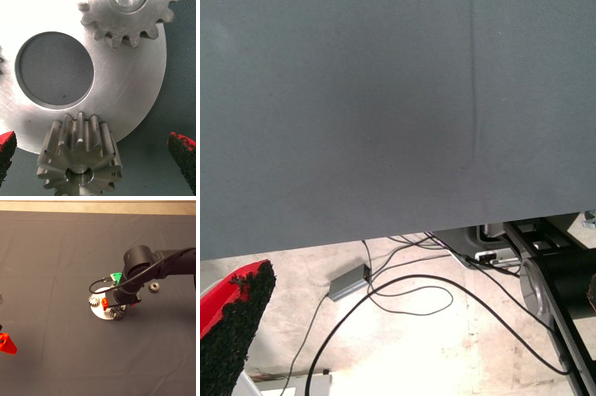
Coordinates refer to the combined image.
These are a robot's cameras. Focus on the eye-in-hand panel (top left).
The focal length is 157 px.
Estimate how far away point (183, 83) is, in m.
0.11
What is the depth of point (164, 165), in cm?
14.0
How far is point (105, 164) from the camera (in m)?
0.09
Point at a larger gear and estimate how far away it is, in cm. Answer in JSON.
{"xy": [80, 157], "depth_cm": 8.5}
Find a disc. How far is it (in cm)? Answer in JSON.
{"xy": [126, 90], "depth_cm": 10.4}
